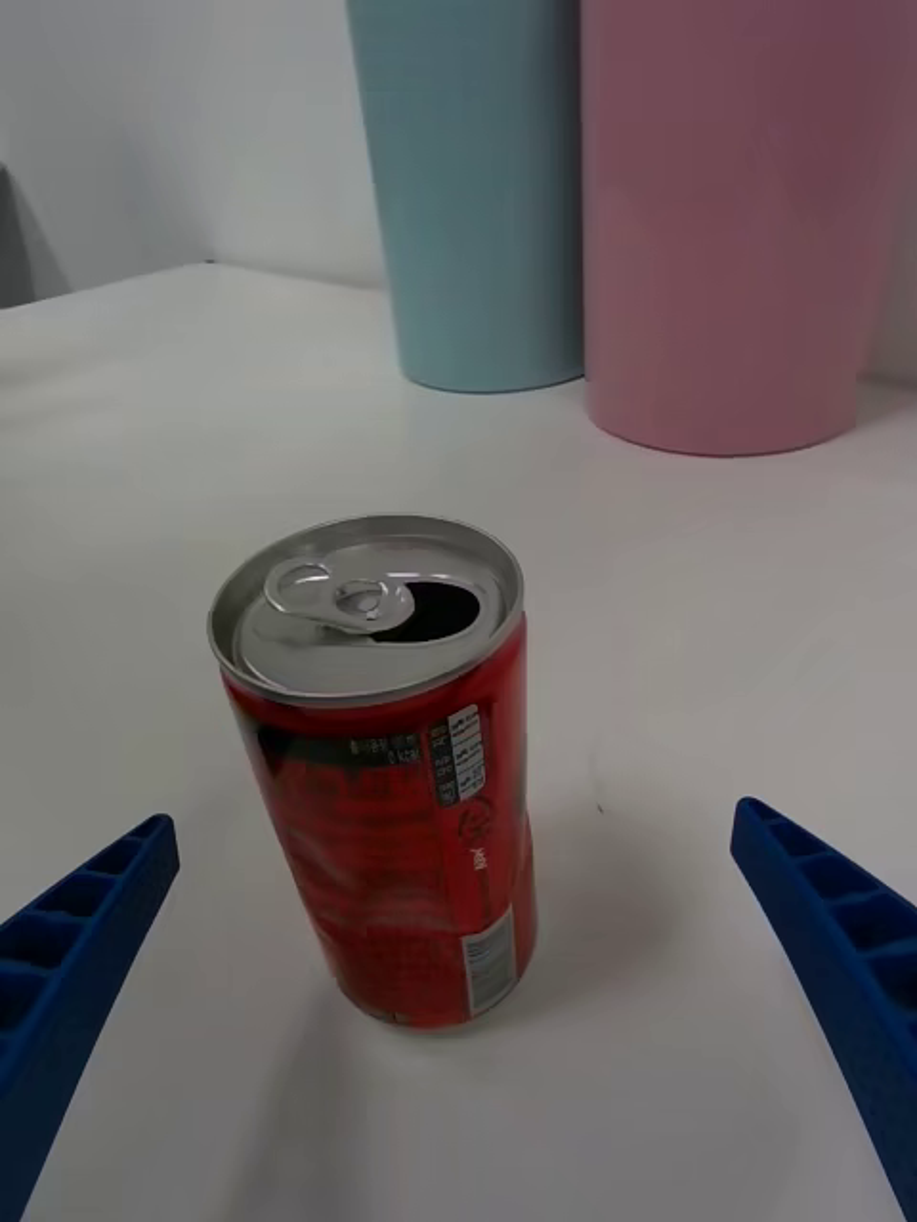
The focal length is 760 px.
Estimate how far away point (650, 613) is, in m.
0.28
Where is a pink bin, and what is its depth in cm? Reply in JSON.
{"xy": [747, 209], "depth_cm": 31.6}
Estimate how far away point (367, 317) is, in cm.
66.5
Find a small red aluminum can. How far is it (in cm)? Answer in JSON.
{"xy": [392, 787], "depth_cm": 11.4}
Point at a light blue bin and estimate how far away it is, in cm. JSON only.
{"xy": [474, 180], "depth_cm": 41.1}
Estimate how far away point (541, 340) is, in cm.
46.5
